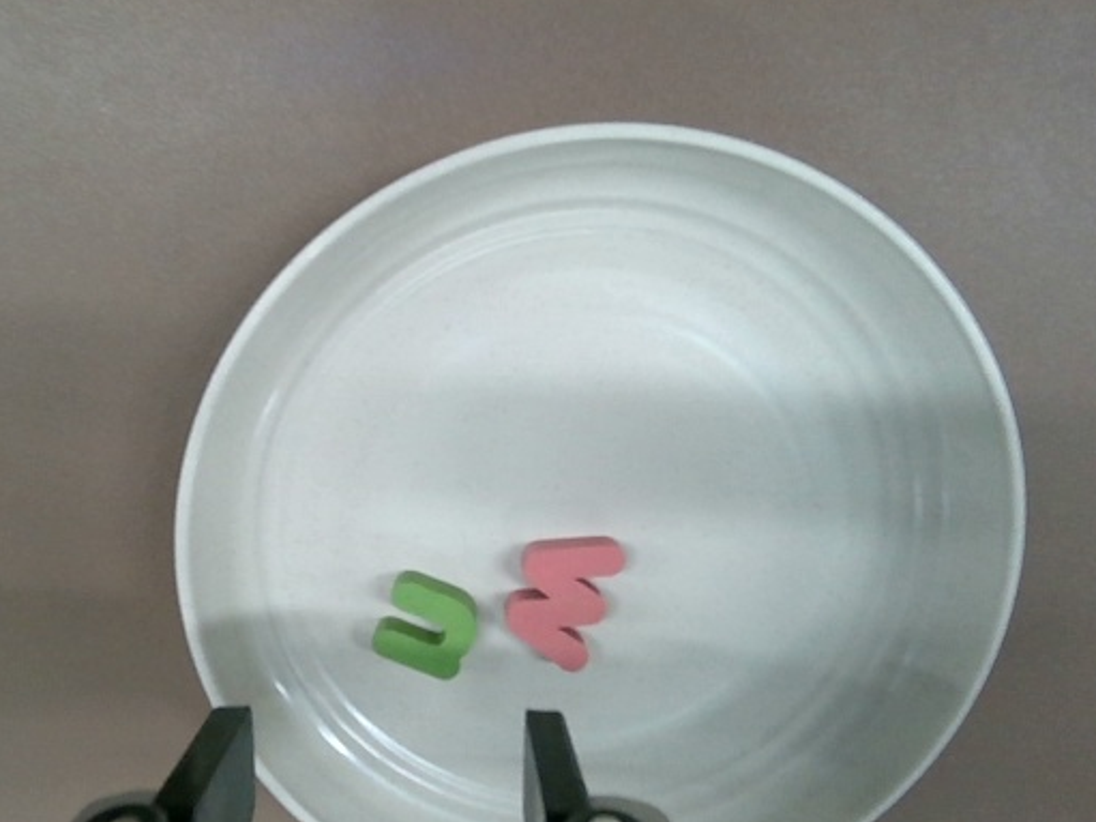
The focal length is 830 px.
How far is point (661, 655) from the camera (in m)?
0.221
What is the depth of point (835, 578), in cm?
21.4
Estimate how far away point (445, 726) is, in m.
0.226
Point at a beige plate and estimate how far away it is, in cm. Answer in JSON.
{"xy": [788, 368], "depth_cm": 20.2}
